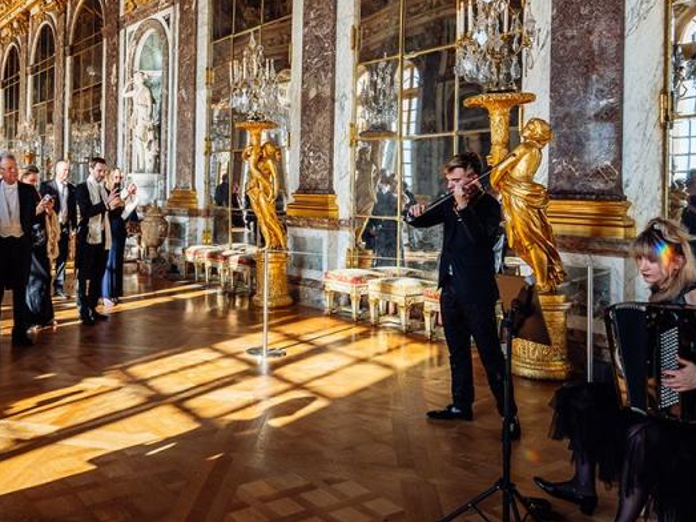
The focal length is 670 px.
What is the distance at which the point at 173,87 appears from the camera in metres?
11.3

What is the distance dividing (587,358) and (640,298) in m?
0.80

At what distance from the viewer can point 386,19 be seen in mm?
7735

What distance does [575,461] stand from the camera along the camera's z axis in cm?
297

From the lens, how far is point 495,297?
422 cm

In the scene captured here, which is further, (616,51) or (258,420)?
(616,51)

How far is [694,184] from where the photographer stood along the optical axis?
536 cm

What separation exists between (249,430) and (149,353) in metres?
2.13

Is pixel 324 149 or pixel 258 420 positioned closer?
pixel 258 420

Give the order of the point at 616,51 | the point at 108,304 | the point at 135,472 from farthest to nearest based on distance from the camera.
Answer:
1. the point at 108,304
2. the point at 616,51
3. the point at 135,472

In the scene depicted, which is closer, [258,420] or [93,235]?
[258,420]

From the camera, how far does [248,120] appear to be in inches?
342

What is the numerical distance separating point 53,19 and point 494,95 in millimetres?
14351

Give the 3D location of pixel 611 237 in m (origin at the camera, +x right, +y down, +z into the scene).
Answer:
(2.09, -0.20, 5.66)

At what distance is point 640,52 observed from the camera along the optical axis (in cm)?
552

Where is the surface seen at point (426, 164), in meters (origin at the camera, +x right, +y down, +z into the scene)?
(0.84, -1.06, 7.38)

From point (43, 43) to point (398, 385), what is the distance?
16.2m

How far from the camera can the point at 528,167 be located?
530 centimetres

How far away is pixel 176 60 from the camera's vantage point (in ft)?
36.8

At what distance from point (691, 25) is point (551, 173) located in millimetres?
1523

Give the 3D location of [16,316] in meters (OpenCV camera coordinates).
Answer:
(-3.04, 0.51, 5.84)

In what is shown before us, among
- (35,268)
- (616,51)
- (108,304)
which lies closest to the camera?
(616,51)

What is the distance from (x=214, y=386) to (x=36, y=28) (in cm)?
1635
